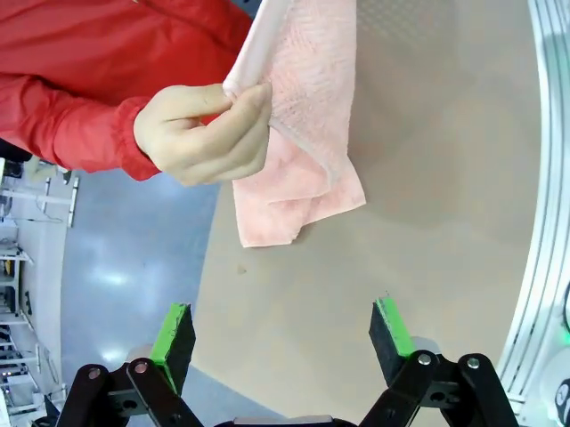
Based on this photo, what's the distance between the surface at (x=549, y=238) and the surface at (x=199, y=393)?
Estimated: 1.98 metres.
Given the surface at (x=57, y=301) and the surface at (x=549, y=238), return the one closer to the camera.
It's the surface at (x=549, y=238).
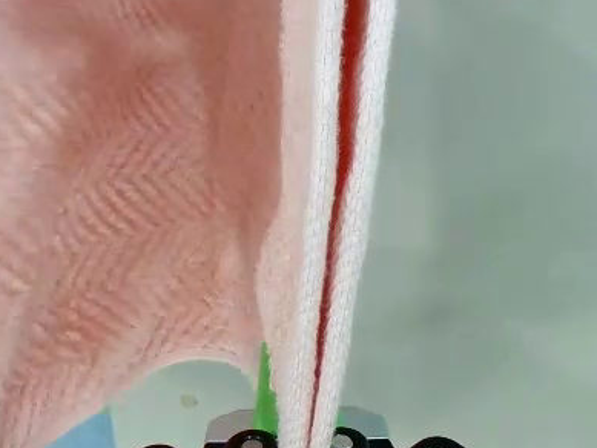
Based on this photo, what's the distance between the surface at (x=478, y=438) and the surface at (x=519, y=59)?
Estimated: 0.38 metres.
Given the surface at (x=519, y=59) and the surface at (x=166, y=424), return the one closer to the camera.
It's the surface at (x=519, y=59).
